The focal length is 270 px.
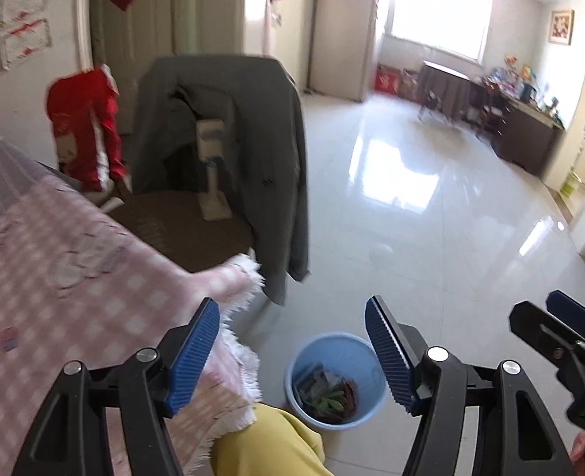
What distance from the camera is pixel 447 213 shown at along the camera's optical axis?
1489 millimetres

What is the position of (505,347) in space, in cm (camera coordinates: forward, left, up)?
(84.4, -92.0, -48.1)

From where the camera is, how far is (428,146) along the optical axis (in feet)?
7.309

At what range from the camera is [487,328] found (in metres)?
0.920

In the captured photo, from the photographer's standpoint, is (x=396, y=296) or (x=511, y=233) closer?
(x=396, y=296)

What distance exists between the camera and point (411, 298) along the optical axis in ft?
3.397

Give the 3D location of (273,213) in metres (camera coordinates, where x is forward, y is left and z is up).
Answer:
(0.599, 0.043, 0.055)

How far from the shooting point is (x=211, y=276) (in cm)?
20.1

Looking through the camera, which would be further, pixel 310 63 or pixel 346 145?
pixel 310 63

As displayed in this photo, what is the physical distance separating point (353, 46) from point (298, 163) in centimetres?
295.9

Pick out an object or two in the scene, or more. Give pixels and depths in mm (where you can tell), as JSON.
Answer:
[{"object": "light-blue waste bin", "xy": [312, 418]}, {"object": "pink checked cloth", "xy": [47, 290]}, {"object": "grey jacket", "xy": [246, 136], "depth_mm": 538}]

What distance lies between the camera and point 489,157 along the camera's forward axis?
7.647 feet

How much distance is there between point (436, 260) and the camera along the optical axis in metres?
1.199

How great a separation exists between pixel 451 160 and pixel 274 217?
7.123 ft

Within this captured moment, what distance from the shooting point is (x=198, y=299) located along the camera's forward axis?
175 mm

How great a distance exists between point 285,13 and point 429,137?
74.71 inches

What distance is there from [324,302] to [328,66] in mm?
2938

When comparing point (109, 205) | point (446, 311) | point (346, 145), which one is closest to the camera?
point (109, 205)
